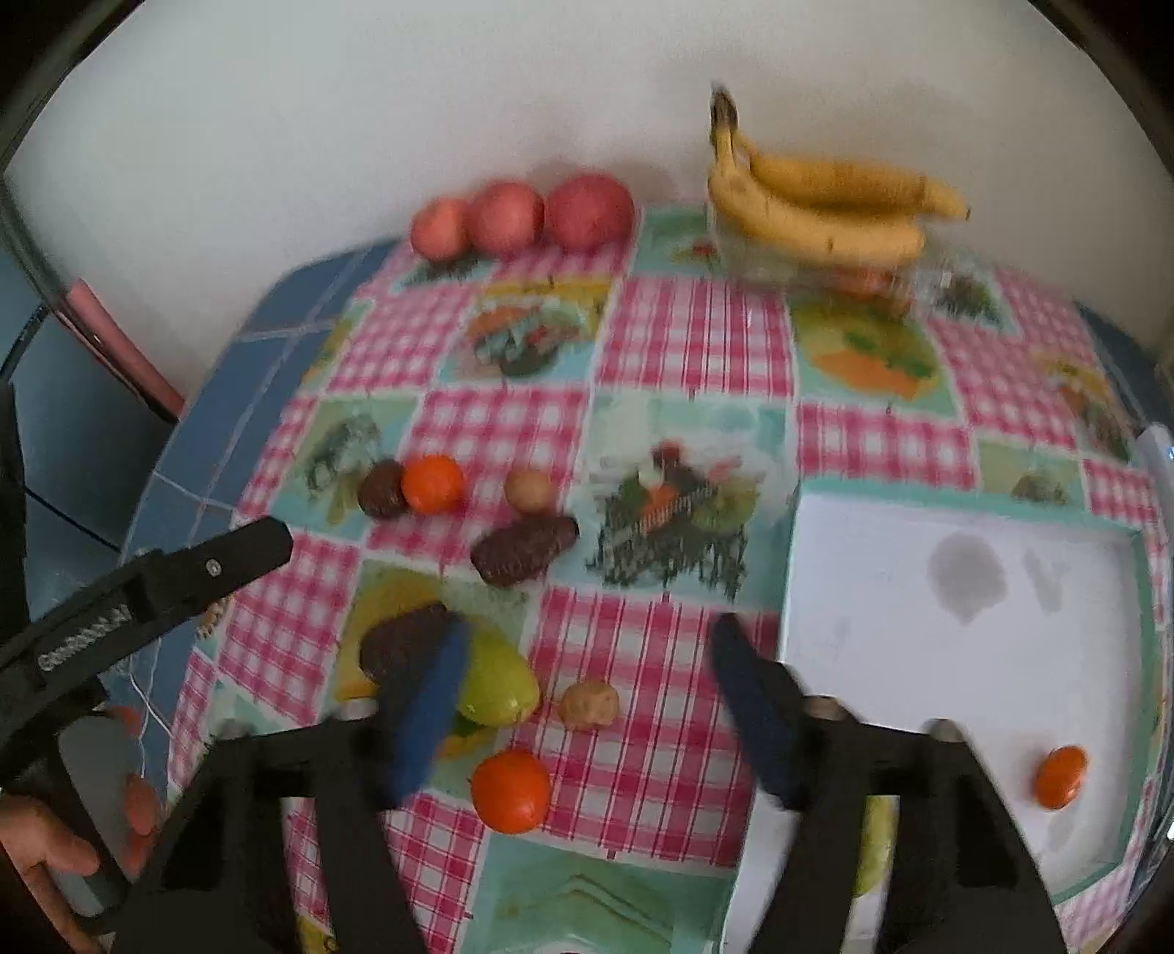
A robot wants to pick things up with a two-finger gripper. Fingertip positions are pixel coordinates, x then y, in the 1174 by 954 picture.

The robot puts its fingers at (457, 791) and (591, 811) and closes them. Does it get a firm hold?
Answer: Yes

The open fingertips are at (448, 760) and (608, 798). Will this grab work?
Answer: Yes

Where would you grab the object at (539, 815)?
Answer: [[494, 731], [553, 843]]

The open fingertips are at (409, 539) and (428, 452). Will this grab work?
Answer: Yes

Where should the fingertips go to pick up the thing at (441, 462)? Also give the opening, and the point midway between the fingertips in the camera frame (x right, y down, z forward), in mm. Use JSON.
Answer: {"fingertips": [[401, 534], [409, 453]], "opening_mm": 57, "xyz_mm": [-109, -8, 258]}

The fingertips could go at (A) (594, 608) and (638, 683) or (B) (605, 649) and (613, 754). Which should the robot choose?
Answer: B

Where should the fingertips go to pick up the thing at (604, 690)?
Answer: [[586, 750], [594, 657]]

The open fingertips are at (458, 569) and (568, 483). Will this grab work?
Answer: No

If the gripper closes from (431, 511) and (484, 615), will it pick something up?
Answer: No

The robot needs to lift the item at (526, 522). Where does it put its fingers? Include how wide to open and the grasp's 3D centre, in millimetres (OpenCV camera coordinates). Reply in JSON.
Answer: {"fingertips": [[493, 517], [551, 602]], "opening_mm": 58, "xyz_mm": [-32, 27, 224]}

